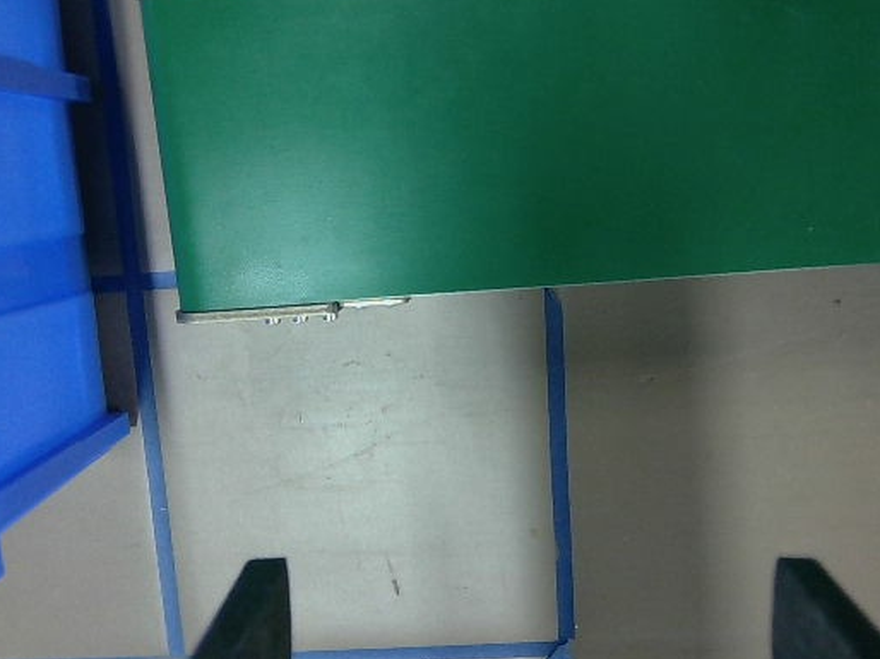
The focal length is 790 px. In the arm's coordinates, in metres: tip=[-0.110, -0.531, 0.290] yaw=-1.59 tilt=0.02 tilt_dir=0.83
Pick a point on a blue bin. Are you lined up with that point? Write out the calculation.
Blue bin: pixel (17, 421)
Where the gripper would land: (511, 337)
Offset right in the image ~ -0.236 m
Offset up in the image ~ -0.023 m
Image right, in the arm's axes = (cos(yaw), sin(yaw)) = (cos(-1.59), sin(-1.59)) = (-0.019, -1.000)
Image up, in the arm's axes = (-sin(yaw), cos(yaw)) = (1.000, -0.019)
Move = offset right * image right + offset up * image up = -0.236 * (-0.019, -1.000) + (-0.023) * (1.000, -0.019) = (-0.019, 0.236) m
Target = tip + move = (-0.110, -0.531) + (-0.019, 0.236) = (-0.129, -0.295) m
Distance to move = sqrt((-0.019)**2 + 0.236**2) = 0.237 m
Lined up (within 0.02 m)? 0.237 >= 0.02, so no
